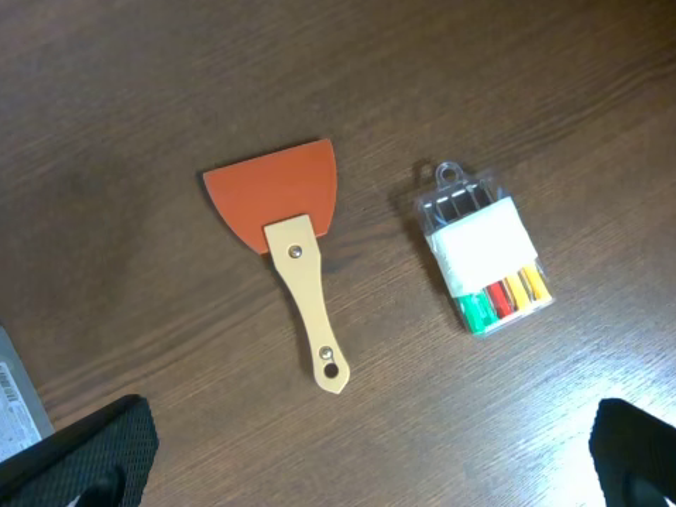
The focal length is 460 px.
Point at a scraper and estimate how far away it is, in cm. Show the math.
Pixel: (274, 189)
Edge pixels: (266, 156), (330, 392)
Size in the image = √((330 - 266)² + (392 - 156)²) = 245 px
Actual size ≈ 17.9 cm
Distance from the camera = focal length · actual size / size in the image = 460 · 17.9 / 245 = 33.6 cm
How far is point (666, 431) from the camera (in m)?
0.07
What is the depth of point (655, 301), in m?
0.36
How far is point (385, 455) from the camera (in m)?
0.33
